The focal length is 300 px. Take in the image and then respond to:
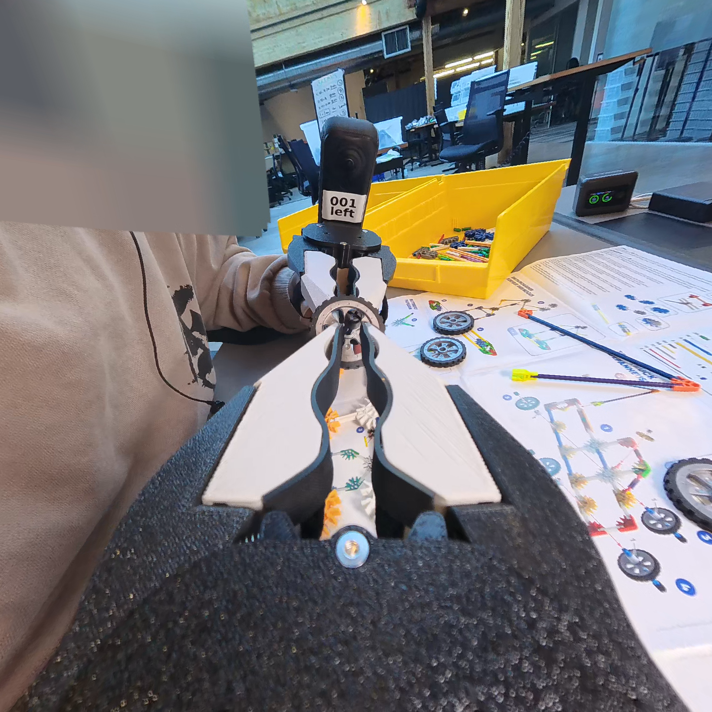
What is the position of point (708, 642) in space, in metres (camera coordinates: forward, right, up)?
(0.123, 0.146, -0.118)

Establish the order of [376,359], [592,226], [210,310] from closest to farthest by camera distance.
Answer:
[376,359]
[210,310]
[592,226]

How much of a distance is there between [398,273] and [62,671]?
430 millimetres

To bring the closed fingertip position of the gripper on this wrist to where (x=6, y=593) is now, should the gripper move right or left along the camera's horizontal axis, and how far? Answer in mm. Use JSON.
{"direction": "left", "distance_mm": 175}

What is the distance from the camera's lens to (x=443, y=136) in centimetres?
374.9

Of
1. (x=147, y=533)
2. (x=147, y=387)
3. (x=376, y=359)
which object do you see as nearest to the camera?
(x=147, y=533)

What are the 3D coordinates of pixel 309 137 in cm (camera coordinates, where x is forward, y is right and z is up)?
(258.2, -39.9, 188.6)

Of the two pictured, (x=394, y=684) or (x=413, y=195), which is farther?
(x=413, y=195)

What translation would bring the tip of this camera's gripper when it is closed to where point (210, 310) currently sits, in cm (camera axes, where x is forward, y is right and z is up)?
(23.8, -19.1, 4.5)

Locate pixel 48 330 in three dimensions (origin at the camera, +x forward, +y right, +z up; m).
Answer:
(0.173, -0.178, 0.015)

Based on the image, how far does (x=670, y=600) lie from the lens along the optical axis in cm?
13.5

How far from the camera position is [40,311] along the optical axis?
0.17m

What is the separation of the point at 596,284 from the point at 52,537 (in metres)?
0.52

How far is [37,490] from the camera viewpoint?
16.4cm

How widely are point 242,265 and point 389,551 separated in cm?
38.0

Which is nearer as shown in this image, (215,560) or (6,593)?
(215,560)

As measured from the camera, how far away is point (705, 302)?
28.2 centimetres

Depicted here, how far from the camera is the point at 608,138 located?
448.3 centimetres

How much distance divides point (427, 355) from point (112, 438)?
0.877ft

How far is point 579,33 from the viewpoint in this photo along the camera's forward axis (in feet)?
14.96

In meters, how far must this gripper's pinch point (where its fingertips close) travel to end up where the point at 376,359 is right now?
0.05

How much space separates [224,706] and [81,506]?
22.3 centimetres

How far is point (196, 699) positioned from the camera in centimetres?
3.7

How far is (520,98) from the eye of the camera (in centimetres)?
281.1

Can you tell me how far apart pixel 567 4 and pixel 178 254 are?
770.8 cm

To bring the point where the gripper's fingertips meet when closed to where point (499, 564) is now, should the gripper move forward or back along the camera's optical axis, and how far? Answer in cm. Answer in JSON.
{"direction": "back", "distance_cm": 10.3}
